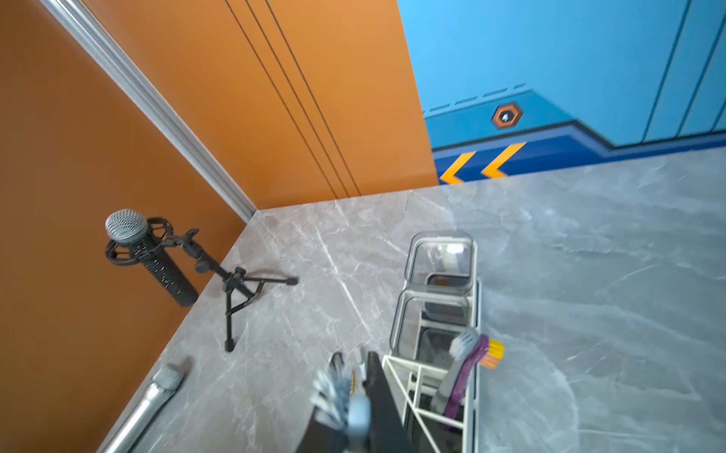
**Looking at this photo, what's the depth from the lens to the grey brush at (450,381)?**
0.217 m, roughly.

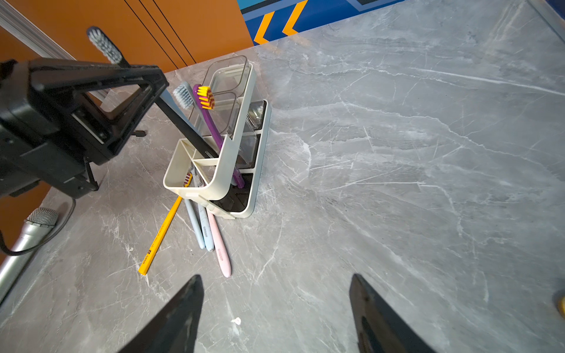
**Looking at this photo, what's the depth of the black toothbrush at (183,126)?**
0.223 m, roughly.

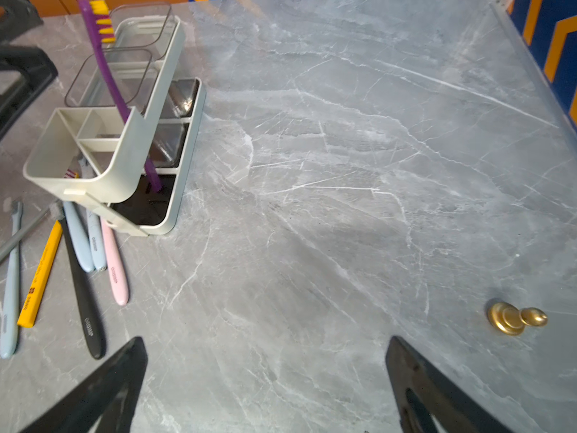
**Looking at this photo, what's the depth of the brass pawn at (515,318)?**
0.227 m, roughly.

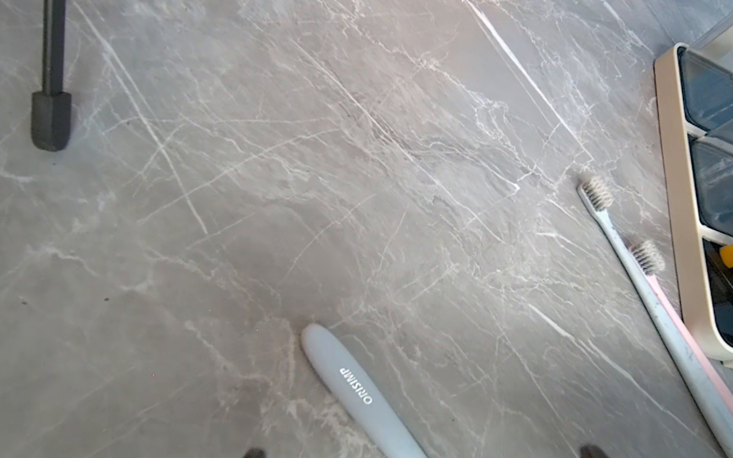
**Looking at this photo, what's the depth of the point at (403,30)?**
0.268 m, roughly.

